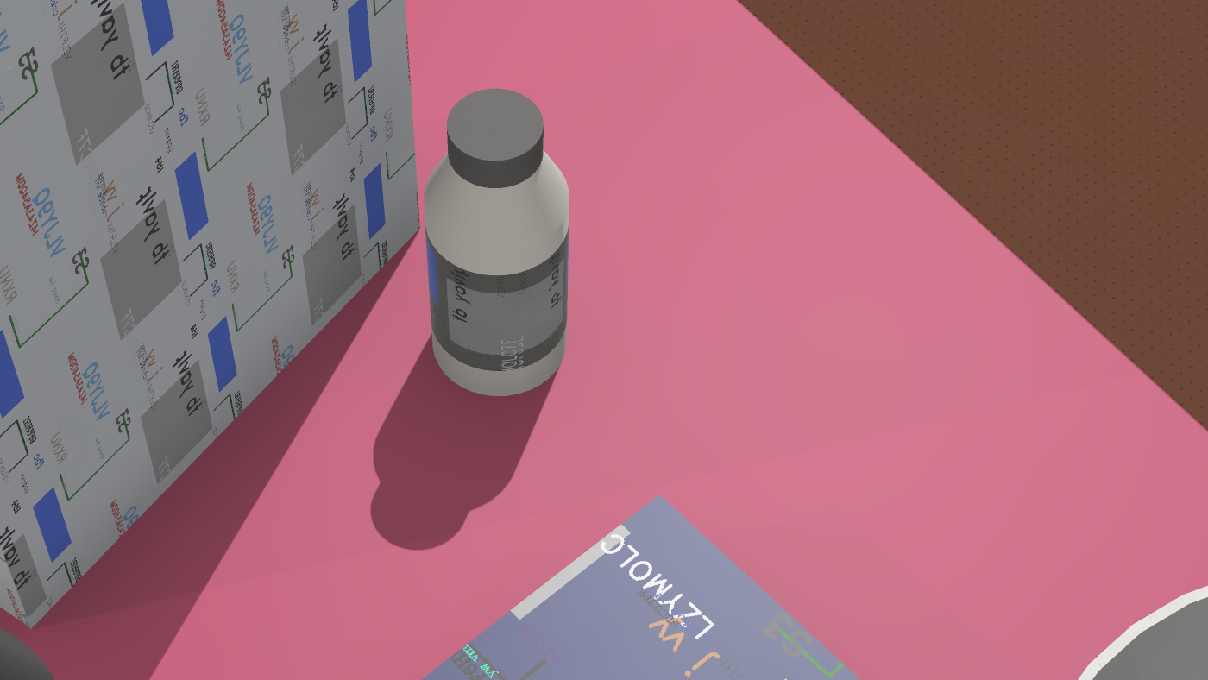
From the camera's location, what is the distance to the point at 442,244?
2.315ft

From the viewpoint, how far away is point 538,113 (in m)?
0.69

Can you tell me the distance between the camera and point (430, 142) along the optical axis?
0.83m

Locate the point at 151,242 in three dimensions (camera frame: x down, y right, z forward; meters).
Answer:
(-0.029, -0.133, 0.650)

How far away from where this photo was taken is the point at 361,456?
29.32 inches

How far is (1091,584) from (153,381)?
0.31 meters

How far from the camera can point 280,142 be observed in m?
0.69

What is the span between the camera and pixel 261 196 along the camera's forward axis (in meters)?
0.69

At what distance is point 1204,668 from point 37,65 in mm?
361

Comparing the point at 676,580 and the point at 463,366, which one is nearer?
the point at 676,580

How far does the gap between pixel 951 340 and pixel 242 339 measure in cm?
24.8

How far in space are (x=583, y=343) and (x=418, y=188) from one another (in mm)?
93

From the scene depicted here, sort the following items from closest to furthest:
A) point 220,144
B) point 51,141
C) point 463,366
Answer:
point 51,141 < point 220,144 < point 463,366

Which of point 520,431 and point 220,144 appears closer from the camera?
point 220,144

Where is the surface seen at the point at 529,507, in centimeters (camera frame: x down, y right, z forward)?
(5.6, -2.5, 73.5)

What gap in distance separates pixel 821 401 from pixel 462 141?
6.60 inches

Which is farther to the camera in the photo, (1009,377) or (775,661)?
(1009,377)

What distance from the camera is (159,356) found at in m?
0.69

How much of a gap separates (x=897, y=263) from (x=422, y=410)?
7.17 inches

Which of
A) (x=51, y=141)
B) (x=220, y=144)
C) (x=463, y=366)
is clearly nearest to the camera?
(x=51, y=141)

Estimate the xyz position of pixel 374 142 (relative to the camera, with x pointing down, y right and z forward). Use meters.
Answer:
(-0.066, -0.077, 0.740)

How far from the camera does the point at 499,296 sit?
2.347ft

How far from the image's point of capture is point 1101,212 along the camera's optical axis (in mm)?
1844
